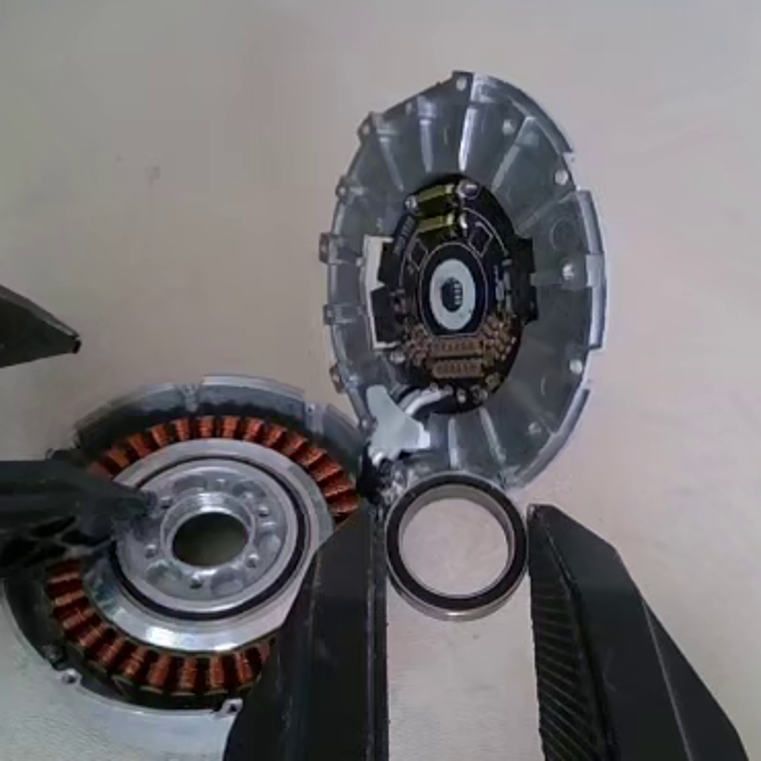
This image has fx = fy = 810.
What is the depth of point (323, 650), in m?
0.073
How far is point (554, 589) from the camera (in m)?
0.085
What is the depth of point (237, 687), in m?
0.164
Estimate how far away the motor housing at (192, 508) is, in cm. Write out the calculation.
Physical size ~ 8.6 cm
Endpoints: (85, 697), (265, 380)
Apparent size = sqrt((265 - 85)**2 + (697 - 380)**2) = 365 px
Distance from the camera = focal length * physical size / apparent size = 810 * 8.6 / 365 = 19.1 cm
